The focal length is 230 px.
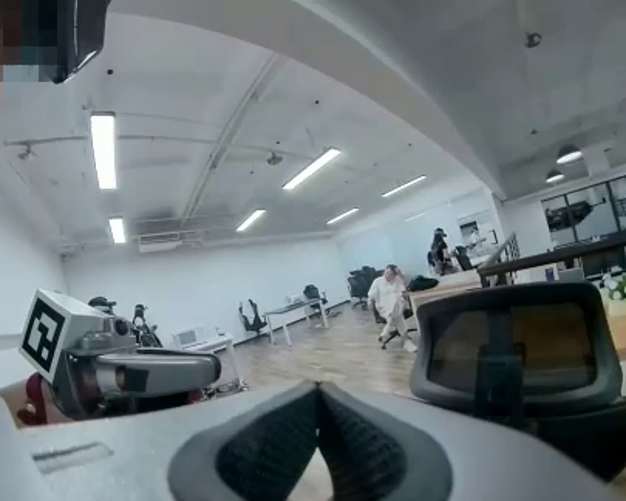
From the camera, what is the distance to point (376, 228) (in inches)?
247.76

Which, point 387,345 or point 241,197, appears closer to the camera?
point 387,345

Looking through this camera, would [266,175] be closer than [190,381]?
No

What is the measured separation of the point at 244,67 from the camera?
2.02 metres

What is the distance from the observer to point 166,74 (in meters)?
1.77

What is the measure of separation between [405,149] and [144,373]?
5994 mm

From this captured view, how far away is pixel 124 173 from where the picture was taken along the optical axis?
9.676 ft

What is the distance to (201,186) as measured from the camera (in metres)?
3.97

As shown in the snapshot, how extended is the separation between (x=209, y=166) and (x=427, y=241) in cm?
524.0

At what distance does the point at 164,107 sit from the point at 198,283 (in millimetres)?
4236

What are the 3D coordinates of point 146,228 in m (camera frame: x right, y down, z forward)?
(-3.833, -0.561, 4.743)

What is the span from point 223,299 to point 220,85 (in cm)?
476.8

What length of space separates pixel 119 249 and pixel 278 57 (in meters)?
5.24

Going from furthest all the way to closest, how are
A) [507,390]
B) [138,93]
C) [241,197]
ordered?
[241,197], [138,93], [507,390]

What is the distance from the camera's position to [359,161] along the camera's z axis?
17.238 feet

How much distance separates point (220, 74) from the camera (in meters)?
2.02

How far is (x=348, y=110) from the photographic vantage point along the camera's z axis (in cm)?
337.7

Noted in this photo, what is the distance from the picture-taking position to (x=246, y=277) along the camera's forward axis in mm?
6062

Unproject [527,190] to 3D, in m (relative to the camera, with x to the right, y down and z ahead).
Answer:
(6.611, -1.965, 5.585)

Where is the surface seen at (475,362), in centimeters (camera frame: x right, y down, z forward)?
(24.9, 16.9, 28.9)

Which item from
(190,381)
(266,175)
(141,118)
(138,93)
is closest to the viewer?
(190,381)

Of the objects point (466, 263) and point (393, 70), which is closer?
point (393, 70)

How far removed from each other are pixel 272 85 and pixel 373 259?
4.86m
